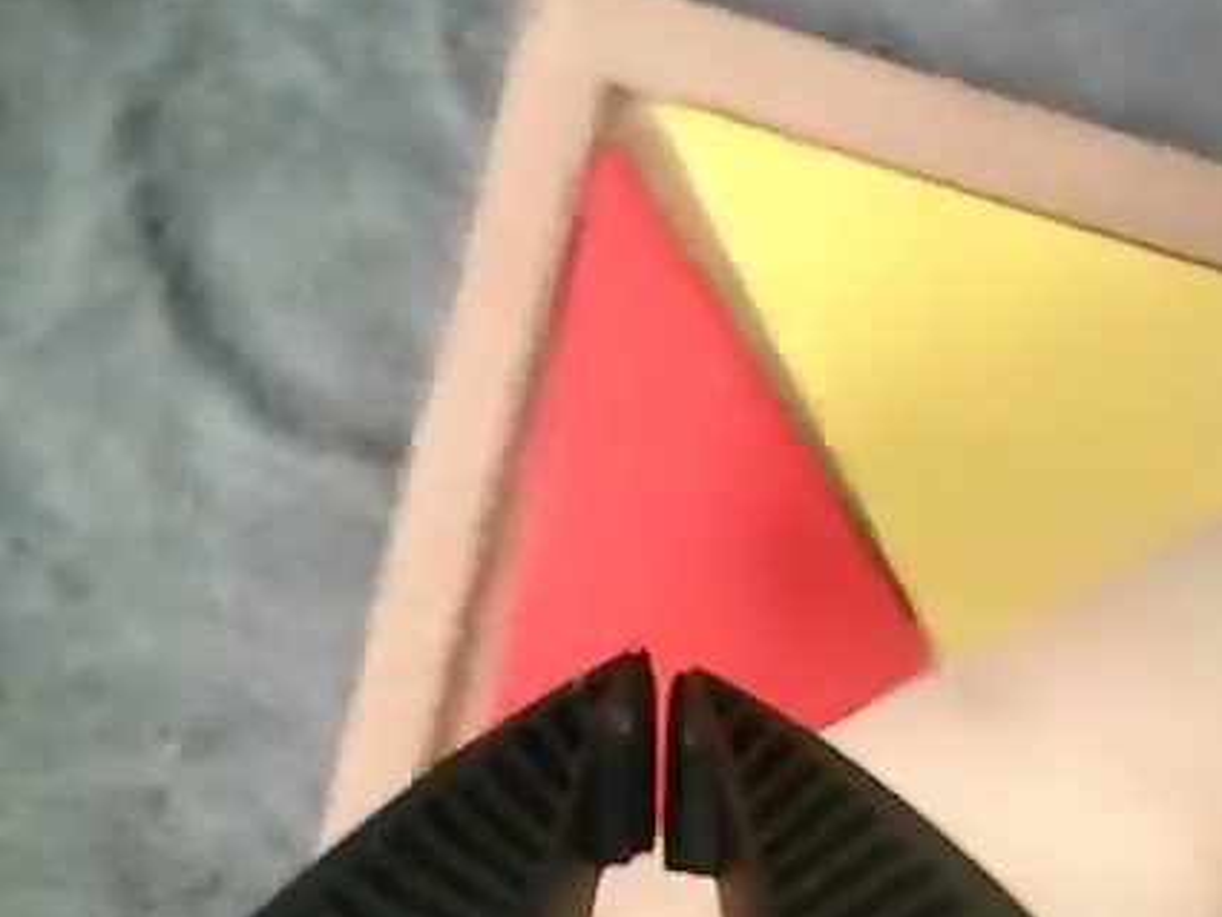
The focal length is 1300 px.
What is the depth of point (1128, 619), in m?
0.157
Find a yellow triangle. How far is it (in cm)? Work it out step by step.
Position in the image: (1036, 392)
Opposite edges: (954, 647), (1081, 232)
Size in pixels = sqrt((1081 - 954)**2 + (647 - 232)**2) = 434 px
Actual size ~ 4.8 cm
Distance = focal length * actual size / size in pixels = 1300 * 4.8 / 434 = 14.4 cm
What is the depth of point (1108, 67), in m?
0.143
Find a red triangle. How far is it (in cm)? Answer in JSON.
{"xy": [685, 533], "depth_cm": 14.6}
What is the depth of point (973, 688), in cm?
16.0
